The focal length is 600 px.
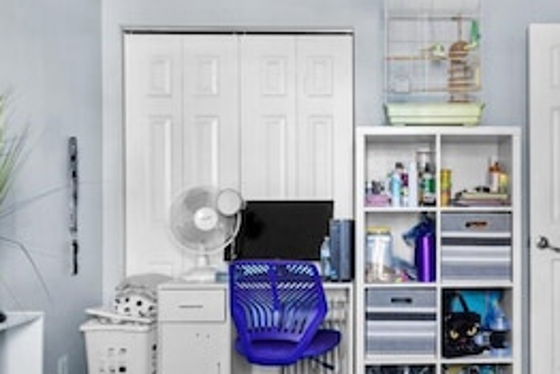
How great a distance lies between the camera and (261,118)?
373cm

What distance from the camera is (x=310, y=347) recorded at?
9.44 feet

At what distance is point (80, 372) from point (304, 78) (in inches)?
82.0

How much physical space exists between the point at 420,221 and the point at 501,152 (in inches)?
24.6

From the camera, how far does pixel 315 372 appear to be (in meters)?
3.55

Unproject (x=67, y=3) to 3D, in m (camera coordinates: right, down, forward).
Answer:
(-1.07, -0.96, 3.56)

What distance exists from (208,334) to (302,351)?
566 millimetres

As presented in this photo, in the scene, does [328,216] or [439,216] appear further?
[328,216]

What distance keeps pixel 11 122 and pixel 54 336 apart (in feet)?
3.52

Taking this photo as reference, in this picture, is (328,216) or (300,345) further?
(328,216)

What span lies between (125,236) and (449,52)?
2.20m

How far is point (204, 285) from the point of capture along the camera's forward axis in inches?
126

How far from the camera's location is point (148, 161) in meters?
3.85

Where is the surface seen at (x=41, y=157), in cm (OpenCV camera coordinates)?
(-113, -13, 330)

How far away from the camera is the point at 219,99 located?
3.79 m

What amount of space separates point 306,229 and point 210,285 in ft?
2.23

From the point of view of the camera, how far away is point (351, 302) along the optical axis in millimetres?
3138

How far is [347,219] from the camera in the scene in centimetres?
337

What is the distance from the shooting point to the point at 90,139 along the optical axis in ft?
12.3

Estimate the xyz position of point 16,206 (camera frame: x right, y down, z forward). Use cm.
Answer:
(-117, 10, 308)

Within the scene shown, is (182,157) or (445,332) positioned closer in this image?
(445,332)
